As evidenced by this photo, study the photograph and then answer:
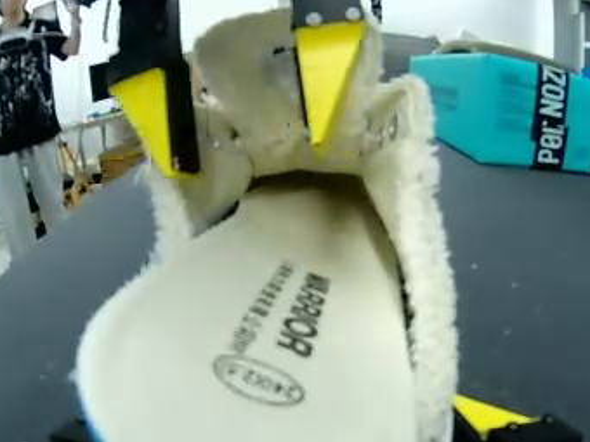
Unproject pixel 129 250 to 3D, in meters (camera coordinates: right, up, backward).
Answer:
(-0.123, -0.019, -0.251)

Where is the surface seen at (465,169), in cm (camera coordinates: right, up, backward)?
(20.7, 6.8, -40.8)

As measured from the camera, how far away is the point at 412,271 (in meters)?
0.09

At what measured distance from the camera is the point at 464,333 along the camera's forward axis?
0.15 m

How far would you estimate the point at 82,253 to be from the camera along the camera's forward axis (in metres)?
0.25

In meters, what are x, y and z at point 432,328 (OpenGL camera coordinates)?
(0.032, -0.025, -0.079)

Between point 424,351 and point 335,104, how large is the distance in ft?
0.23

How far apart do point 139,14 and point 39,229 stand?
1.99m

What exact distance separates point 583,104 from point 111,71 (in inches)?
21.66

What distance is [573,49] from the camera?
302.1 cm

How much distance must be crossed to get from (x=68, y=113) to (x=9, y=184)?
2.19m

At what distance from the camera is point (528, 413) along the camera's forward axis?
0.10 meters

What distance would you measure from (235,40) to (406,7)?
150.22 inches

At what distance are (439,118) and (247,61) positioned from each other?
50.4cm

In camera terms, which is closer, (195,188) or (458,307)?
(195,188)

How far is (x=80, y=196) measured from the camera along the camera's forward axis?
9.352 ft

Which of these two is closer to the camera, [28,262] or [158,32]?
[158,32]

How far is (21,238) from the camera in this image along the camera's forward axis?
1418mm

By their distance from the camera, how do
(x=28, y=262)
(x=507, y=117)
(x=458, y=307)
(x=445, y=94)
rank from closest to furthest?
(x=458, y=307)
(x=28, y=262)
(x=507, y=117)
(x=445, y=94)

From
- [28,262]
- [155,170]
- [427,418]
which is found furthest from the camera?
[28,262]

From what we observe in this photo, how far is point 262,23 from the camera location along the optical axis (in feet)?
0.42

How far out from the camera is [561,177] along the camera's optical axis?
39.1cm

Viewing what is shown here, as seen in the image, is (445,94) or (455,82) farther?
(445,94)
